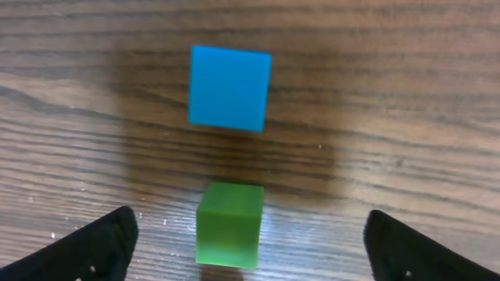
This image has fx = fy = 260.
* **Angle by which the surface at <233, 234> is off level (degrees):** 0
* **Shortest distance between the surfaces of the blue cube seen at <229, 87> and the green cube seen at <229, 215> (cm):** 3.2
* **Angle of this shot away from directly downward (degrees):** 14
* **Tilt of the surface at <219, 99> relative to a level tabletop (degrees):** 3
